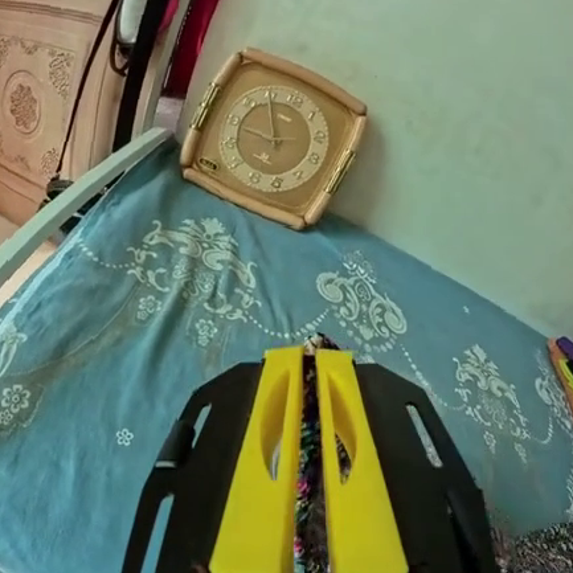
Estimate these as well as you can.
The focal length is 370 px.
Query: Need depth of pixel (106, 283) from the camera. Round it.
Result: 83 cm
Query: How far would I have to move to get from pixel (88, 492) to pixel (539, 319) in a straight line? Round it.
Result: 194 cm
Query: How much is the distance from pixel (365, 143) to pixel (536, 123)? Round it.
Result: 64 cm
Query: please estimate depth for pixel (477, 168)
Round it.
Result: 128 cm
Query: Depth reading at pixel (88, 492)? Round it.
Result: 50 cm
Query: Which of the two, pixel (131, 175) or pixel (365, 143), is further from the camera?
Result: pixel (365, 143)
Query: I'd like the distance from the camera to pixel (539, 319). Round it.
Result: 159 cm
